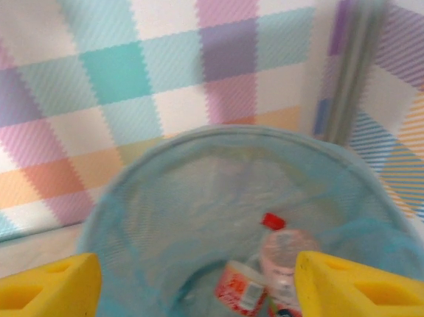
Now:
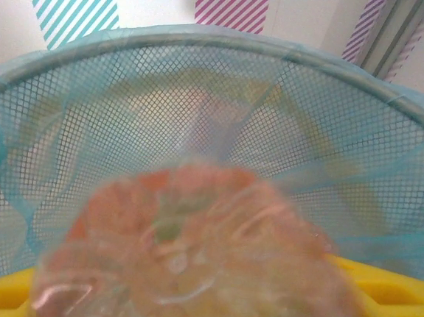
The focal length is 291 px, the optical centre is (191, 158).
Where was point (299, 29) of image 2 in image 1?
[275, 87]
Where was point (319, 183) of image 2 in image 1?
[302, 202]
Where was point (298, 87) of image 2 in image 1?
[273, 148]
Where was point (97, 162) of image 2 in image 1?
[161, 216]
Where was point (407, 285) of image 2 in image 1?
on the gripper
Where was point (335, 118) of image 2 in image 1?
[299, 162]
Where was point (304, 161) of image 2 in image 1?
[290, 189]
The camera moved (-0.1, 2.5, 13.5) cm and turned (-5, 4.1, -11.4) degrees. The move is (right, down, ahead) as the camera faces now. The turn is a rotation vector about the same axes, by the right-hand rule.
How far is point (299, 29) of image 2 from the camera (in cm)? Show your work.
Same point in image 1: (275, 87)
Lens distortion: small
Corrected for the turn = (275, 87) rotated by (5, -4.1, 11.4) degrees = (269, 78)
Disparity in y = 78 − 29 = 49 px
Pixels from centre = 78 − 158 = -80 px
Depth = (focal length × move down − pixels from centre × move ahead) / disparity = (291 × 2.5 − (-80) × 13.5) / 49 = (727.5 − (-1080)) / 49 = 1807.5 / 49 = 36.9 cm
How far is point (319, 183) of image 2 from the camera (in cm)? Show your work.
Same point in image 1: (302, 202)
Lens distortion: small
Corrected for the turn = (302, 202) rotated by (5, -4.1, 11.4) degrees = (270, 194)
Disparity in x = 270 − 319 = -49 px
Pixels from centre = 270 − 191 = 79 px
Depth = (focal length × move right − pixels from centre × move ahead) / disparity = (291 × (-0.1) − 79 × 13.5) / (-49) = (-29.1 − 1066.5) / (-49) = -1095.6 / (-49) = 22.4 cm
